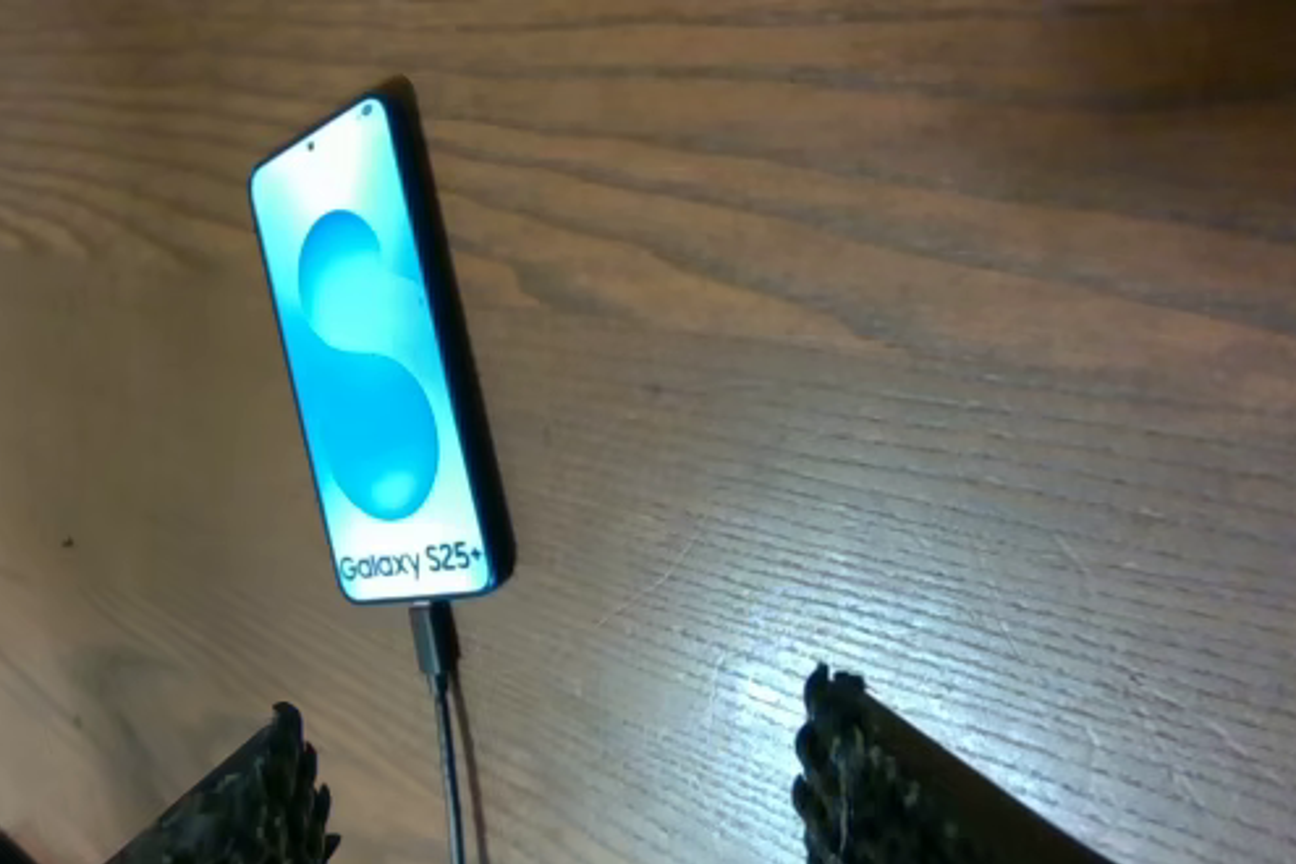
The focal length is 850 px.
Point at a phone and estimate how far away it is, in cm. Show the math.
Location: (349, 226)
Edges: (325, 118), (432, 599)
Apparent span = √((432 - 325)² + (599 - 118)²) = 493 px
Actual span ≈ 15.7 cm
Distance = focal length · actual span / apparent span = 850 · 15.7 / 493 = 27.1 cm
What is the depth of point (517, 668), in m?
0.269
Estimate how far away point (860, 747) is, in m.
0.078
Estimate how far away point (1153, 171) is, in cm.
15.8
